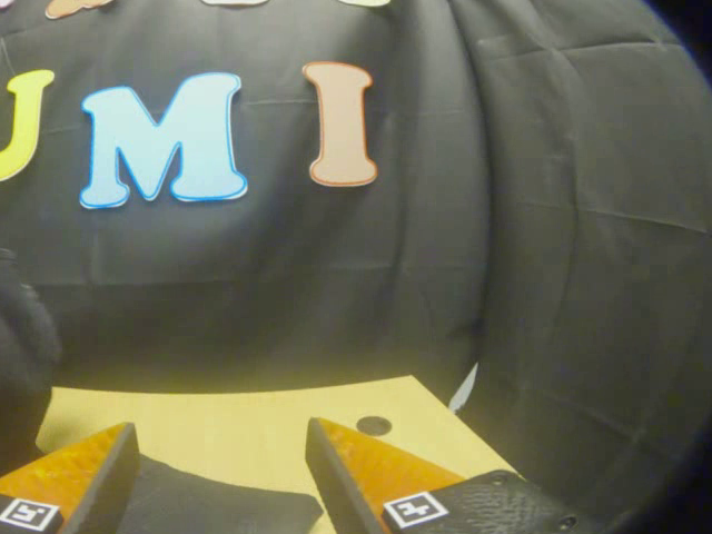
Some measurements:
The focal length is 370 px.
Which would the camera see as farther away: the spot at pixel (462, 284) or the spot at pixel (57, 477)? the spot at pixel (462, 284)
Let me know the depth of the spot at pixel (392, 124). about 742 millimetres
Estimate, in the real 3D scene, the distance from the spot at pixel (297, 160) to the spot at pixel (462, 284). about 493 millimetres
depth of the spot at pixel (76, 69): about 492 millimetres
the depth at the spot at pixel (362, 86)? about 696 millimetres
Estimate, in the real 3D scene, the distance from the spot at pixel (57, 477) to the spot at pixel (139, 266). about 658 millimetres
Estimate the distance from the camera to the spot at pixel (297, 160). about 684 millimetres
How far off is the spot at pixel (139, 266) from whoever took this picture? about 614 millimetres
